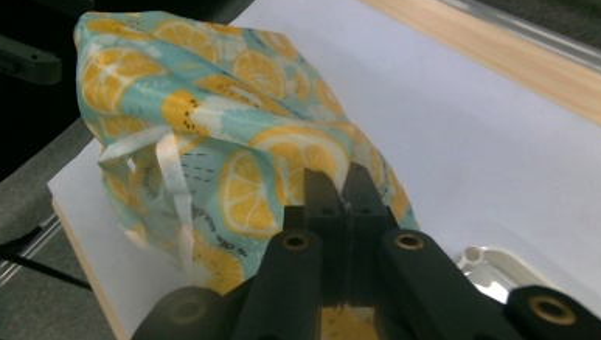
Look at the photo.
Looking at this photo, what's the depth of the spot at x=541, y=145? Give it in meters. Around 0.335m.
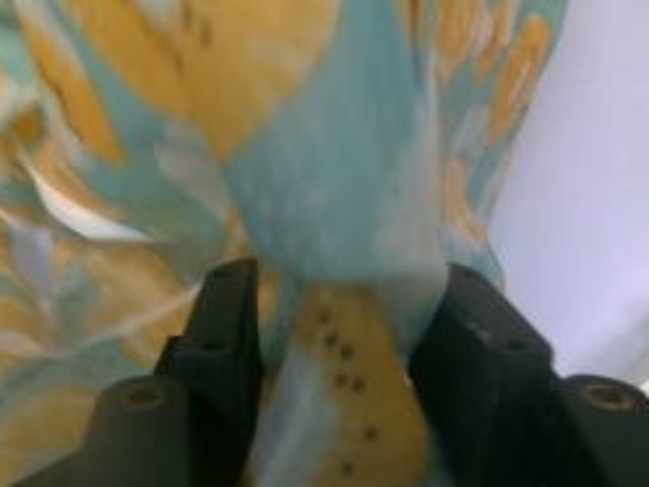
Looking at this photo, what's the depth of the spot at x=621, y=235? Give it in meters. Around 0.304m.
